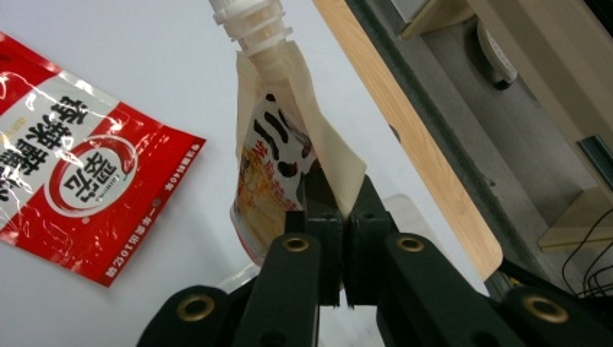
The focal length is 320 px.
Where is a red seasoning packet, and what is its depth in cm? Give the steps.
Pixel: (94, 162)
Edge pixels: (18, 246), (100, 91)
Size in pixels = sqrt((100 - 18)**2 + (246 - 91)**2) = 175 px
Physical size ~ 15.8 cm
Distance from the camera = focal length * physical size / size in pixels = 320 * 15.8 / 175 = 28.9 cm
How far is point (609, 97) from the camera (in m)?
1.015
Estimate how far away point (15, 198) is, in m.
0.261
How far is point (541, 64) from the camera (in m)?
1.127
